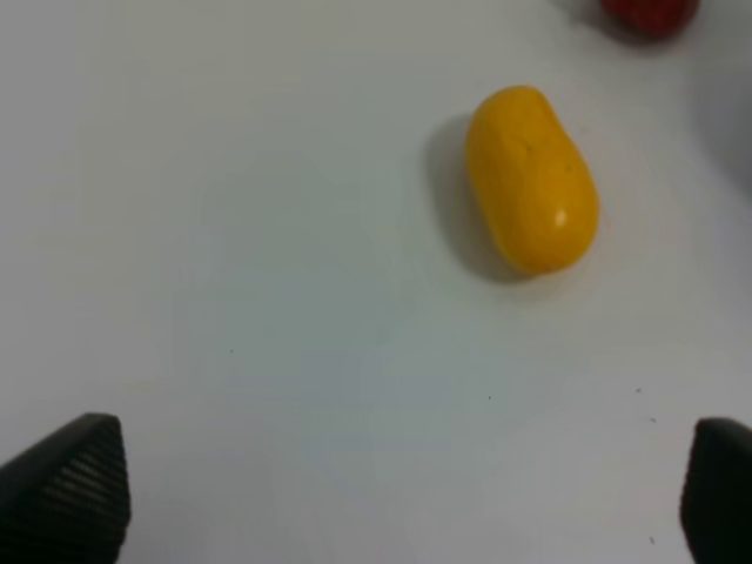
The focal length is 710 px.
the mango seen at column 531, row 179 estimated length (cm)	10.2
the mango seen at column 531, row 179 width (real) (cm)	5.9
